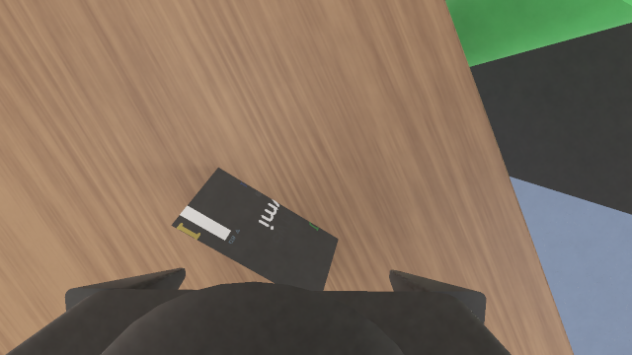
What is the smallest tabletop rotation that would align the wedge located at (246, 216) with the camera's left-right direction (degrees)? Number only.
33
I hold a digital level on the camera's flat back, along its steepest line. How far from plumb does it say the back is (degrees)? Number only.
79
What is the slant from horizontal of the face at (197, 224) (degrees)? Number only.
56
